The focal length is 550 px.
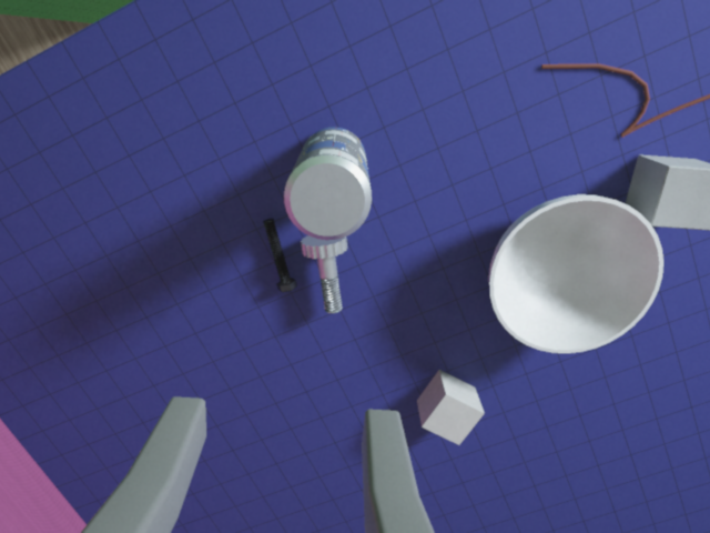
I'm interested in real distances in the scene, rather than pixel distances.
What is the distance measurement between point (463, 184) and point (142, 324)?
1.045 feet

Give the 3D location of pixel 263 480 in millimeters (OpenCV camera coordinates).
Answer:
(-98, 226, 578)

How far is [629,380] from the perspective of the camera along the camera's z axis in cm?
53.5

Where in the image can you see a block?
(449,408)

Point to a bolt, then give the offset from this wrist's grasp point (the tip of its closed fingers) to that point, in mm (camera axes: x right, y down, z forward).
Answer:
(326, 268), offset (-5, -42, 310)

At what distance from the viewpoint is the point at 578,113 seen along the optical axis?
0.443 meters

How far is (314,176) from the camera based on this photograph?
1.062 feet

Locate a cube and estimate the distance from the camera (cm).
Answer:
(677,191), 42.0 cm

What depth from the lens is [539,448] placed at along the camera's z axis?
56.4cm

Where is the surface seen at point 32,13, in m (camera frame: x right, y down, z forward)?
(-0.560, -0.438, 0.933)

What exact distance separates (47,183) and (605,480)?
2.003 ft

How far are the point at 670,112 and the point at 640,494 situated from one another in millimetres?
392

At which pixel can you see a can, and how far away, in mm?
(330, 185), 326 mm

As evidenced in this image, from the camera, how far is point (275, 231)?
46.7 cm

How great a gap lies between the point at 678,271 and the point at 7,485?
26.00 inches

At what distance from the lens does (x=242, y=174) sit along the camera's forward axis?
0.458 meters

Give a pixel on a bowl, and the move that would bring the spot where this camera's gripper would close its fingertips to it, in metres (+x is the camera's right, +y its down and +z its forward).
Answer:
[575, 273], offset (0.212, -0.037, 0.339)

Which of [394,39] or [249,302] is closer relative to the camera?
[394,39]

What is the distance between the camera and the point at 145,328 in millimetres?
510

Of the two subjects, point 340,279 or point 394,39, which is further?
point 340,279

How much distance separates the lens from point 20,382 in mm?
531
